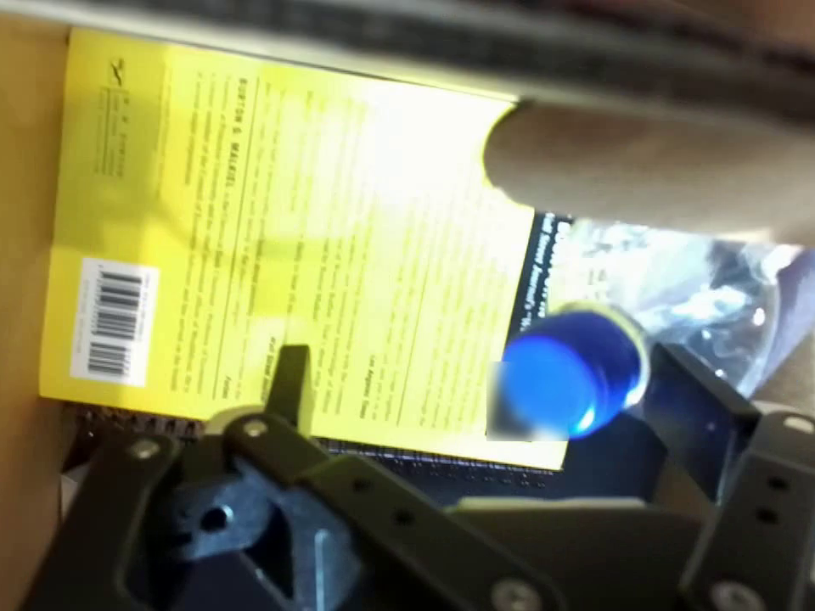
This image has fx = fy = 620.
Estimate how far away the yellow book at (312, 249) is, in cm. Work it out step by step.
Physical span ≈ 17.5 cm
Edge pixels: (56, 212), (518, 279)
Apparent span = √((518 - 56)² + (279 - 212)²) = 467 px
Distance from the camera = focal length · physical span / apparent span = 620 · 17.5 / 467 = 23.2 cm
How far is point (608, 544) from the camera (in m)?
0.089
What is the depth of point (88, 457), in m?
0.250
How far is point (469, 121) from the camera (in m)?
0.226
